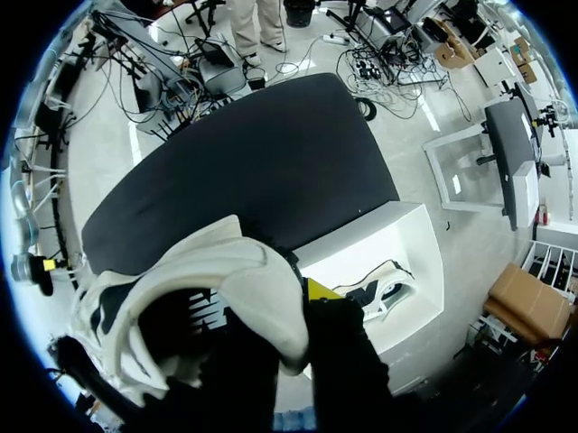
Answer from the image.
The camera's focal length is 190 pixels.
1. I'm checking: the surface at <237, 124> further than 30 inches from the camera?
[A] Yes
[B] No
B
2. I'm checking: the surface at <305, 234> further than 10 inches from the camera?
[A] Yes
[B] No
A
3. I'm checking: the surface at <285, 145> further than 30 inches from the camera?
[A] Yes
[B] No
B
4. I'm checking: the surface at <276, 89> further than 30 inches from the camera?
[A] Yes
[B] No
B
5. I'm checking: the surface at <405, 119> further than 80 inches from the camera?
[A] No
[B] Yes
A
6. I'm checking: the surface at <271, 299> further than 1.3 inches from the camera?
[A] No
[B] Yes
B
